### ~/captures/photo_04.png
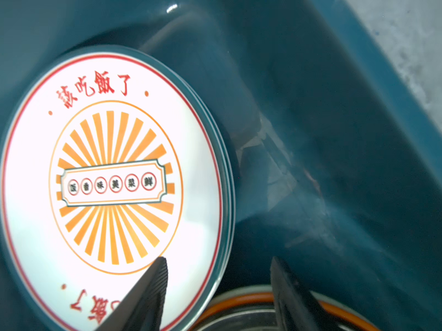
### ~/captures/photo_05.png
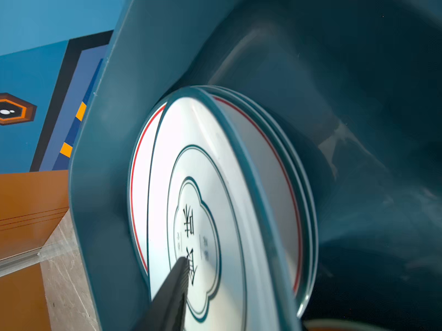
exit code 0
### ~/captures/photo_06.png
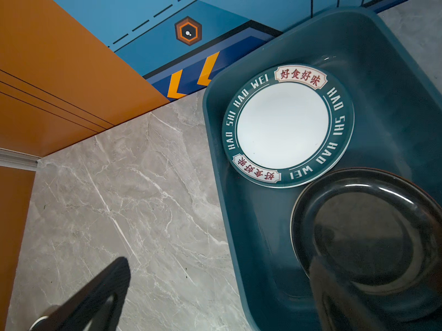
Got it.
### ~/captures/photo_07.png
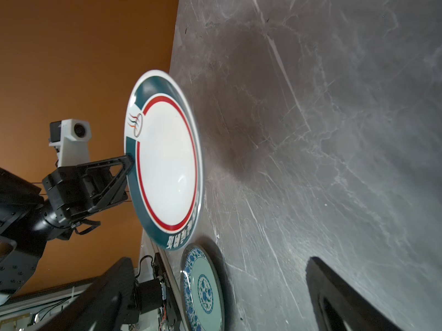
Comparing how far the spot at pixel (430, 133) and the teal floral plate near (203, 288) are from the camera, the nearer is the spot at pixel (430, 133).
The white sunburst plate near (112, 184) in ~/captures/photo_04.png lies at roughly 5 in from the camera.
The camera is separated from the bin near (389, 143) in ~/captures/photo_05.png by 4 in.
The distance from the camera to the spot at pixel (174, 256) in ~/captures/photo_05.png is 6 in.
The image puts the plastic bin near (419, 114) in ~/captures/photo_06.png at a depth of 8 in.
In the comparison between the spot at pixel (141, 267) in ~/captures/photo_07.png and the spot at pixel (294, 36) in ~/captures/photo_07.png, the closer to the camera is the spot at pixel (294, 36) in ~/captures/photo_07.png.
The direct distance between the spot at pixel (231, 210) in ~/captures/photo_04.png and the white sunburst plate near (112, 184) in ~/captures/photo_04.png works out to 3 in.
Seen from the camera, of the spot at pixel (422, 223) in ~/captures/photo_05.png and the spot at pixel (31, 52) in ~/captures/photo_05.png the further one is the spot at pixel (31, 52) in ~/captures/photo_05.png.
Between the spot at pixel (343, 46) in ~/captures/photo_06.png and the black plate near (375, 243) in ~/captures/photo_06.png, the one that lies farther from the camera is the spot at pixel (343, 46) in ~/captures/photo_06.png.
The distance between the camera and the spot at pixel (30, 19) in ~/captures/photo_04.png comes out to 4 in.
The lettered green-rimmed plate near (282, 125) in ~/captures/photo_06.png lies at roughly 11 in from the camera.
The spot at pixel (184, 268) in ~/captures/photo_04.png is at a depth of 4 in.
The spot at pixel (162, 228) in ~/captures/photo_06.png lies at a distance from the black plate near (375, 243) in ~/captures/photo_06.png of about 13 in.
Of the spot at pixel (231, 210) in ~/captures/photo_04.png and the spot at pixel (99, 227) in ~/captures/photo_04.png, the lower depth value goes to the spot at pixel (231, 210) in ~/captures/photo_04.png.
